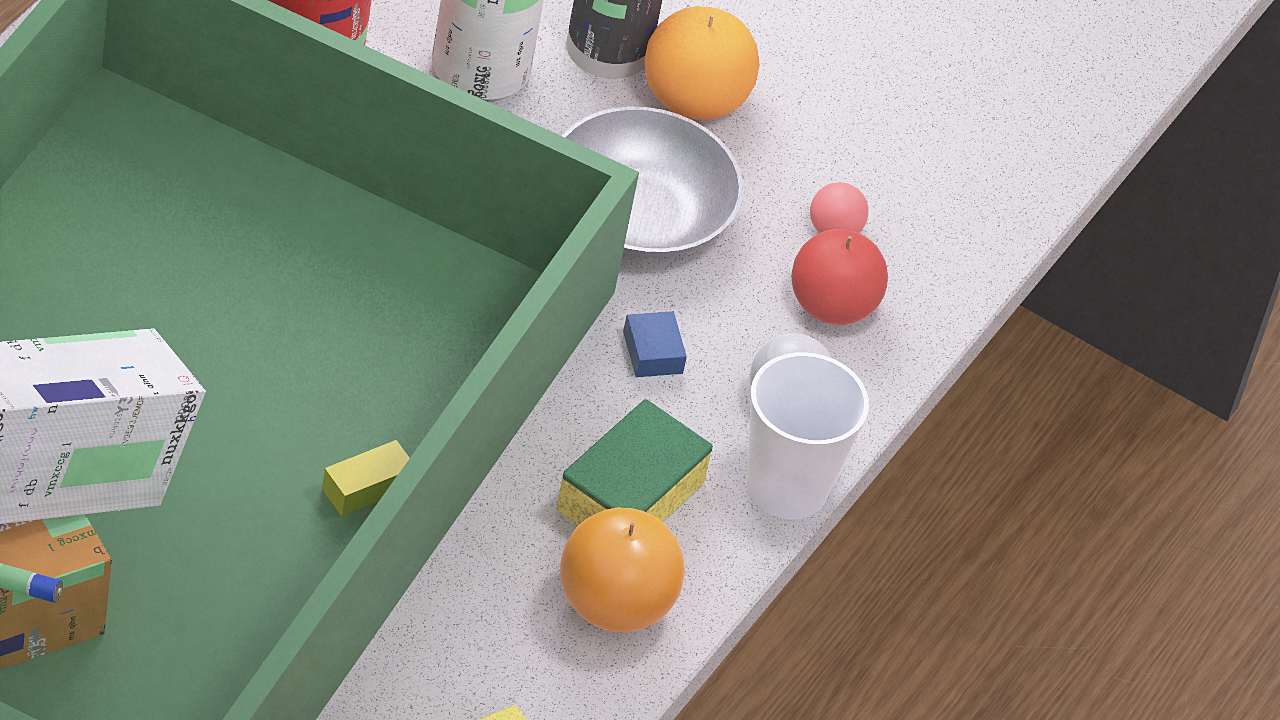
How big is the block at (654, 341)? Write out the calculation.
Physical span: about 4.3 cm
Endpoints: (652, 313), (657, 375)
Span in pixels = sqrt((657 - 652)^2 + (375 - 313)^2) = 62 px
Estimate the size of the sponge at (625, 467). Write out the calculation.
Physical span: about 6.6 cm
Endpoints: (599, 439), (668, 514)
Span in pixels = sqrt((668 - 599)^2 + (514 - 439)^2) = 102 px
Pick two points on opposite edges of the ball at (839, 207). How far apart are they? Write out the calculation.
Physical span: about 3.8 cm
Endpoints: (810, 207), (867, 207)
Span in pixels = 867 - 810 = 57 px
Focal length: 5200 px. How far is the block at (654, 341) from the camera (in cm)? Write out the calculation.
Depth = focal length * physical span / span in pixels = 5200 * 4.3 / 62 = 360.6 cm
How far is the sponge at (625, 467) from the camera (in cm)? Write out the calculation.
Depth = focal length * physical span / span in pixels = 5200 * 6.6 / 102 = 336.5 cm
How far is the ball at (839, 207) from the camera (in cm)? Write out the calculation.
Depth = focal length * physical span / span in pixels = 5200 * 3.8 / 57 = 346.7 cm
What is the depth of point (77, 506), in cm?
316.9
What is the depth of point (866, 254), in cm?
344.4
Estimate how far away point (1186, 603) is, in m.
4.32
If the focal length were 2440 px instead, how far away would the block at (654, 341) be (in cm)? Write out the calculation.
Depth = focal length * physical span / span in pixels = 2440 * 4.3 / 62 = 169.2 cm
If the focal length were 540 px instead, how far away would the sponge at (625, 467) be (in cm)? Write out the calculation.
Depth = focal length * physical span / span in pixels = 540 * 6.6 / 102 = 34.9 cm
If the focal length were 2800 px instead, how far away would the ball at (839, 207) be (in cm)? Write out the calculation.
Depth = focal length * physical span / span in pixels = 2800 * 3.8 / 57 = 186.7 cm
